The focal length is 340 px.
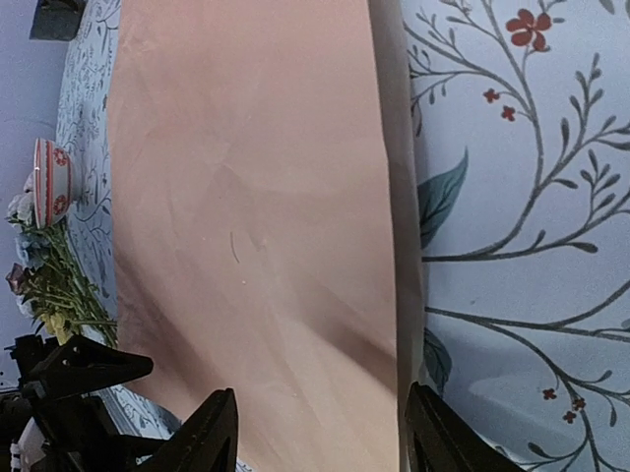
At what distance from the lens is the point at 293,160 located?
0.117m

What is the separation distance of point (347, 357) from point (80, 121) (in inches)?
17.31

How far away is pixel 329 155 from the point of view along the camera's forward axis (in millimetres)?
108

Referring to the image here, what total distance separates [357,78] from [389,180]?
0.118 ft

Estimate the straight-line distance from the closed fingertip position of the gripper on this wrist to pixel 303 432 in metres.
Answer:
0.053

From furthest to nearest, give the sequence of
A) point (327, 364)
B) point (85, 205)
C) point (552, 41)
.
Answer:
point (85, 205), point (327, 364), point (552, 41)

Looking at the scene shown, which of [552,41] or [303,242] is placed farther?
[303,242]

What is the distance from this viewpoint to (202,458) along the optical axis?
0.198 ft

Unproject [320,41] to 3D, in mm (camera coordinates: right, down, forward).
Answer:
(1, -69, 106)

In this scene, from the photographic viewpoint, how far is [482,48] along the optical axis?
0.246 ft

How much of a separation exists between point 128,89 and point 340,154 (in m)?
0.209

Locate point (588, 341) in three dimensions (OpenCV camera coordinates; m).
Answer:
(0.071, 0.028, 0.065)

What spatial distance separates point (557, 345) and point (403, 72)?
89 millimetres

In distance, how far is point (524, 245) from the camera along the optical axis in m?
0.076

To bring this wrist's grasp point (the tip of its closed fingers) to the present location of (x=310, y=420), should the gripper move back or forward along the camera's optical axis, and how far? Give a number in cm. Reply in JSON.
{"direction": "forward", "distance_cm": 3.5}

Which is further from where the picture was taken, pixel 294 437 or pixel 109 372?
pixel 109 372

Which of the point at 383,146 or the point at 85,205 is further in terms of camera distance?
the point at 85,205

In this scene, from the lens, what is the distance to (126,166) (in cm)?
22.0

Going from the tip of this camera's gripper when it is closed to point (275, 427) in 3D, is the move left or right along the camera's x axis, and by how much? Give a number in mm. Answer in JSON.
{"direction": "left", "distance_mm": 22}

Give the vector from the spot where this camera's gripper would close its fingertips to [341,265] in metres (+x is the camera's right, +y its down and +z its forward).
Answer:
(0.006, -0.042, 0.016)

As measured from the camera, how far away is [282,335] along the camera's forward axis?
13.3 centimetres

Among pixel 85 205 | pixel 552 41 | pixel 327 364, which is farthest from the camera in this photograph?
pixel 85 205

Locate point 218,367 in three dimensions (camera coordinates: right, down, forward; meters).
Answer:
(-0.054, 0.072, 0.168)

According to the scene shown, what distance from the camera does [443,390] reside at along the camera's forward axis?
0.093 m

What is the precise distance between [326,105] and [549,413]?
0.120 m

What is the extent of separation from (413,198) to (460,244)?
0.019 metres

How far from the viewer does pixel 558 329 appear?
0.231 ft
